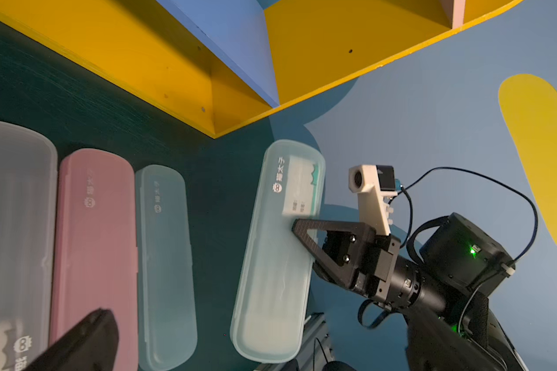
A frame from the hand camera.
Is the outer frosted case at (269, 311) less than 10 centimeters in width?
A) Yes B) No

A

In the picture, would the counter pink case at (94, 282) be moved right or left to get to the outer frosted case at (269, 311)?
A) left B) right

B

